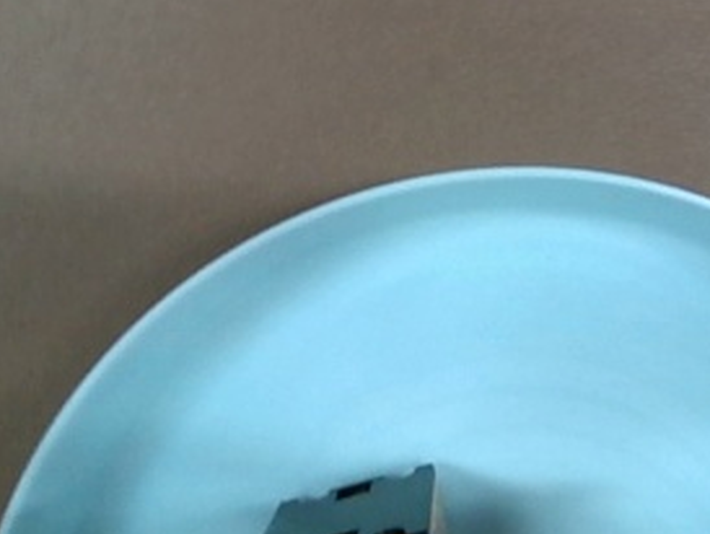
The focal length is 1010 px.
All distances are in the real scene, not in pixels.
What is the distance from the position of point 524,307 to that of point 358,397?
0.113ft

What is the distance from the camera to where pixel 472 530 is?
0.621 feet

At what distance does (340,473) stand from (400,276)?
0.126 feet

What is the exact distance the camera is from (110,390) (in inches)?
6.90

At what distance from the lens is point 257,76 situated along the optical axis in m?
0.185

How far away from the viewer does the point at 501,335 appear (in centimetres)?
18.4

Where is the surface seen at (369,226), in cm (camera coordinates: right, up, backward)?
(0.3, 0.7, -17.3)

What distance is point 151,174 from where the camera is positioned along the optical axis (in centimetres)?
18.9

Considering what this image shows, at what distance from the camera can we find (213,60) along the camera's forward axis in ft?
0.608

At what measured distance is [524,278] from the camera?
0.181m

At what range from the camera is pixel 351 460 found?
18.9 centimetres

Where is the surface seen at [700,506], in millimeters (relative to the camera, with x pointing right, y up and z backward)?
(65, -45, -185)

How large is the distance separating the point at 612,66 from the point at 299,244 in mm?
66

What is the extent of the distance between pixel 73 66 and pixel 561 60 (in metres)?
0.089

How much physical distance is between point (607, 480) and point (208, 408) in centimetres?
7.4

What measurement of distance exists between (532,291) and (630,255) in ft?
0.062

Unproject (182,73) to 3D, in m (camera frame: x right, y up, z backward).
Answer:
(-0.031, 0.035, -0.186)

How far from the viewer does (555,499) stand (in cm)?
18.7
